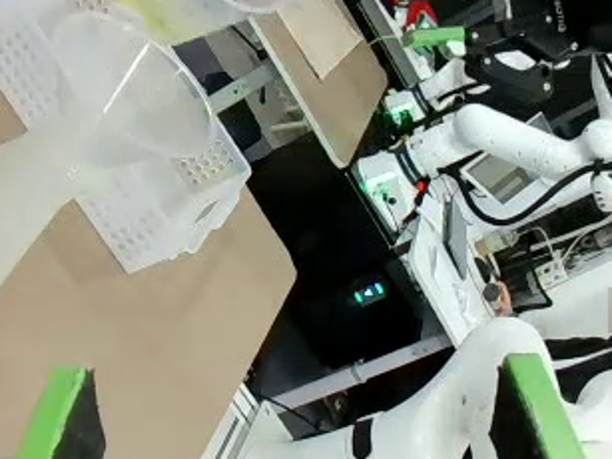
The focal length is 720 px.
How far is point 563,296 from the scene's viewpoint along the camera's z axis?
440.8cm

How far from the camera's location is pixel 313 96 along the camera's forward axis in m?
1.771

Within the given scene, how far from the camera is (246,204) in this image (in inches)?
36.05

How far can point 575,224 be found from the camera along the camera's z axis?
14.334 feet

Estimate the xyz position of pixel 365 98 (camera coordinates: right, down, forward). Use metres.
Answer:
(0.184, -0.399, 2.183)

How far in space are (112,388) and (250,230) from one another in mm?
369

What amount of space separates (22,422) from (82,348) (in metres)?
0.098

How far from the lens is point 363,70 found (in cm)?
231.8

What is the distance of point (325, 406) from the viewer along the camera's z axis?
2.646 meters

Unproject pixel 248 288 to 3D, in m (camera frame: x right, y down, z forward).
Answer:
(-0.066, 0.067, 0.819)

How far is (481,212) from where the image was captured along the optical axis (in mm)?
2650

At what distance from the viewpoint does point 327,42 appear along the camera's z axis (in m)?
2.077

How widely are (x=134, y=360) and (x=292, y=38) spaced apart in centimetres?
134.4

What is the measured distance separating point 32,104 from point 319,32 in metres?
1.577

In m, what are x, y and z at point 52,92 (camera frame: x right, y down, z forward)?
(-0.212, -0.112, 0.571)

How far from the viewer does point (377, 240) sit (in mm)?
1942
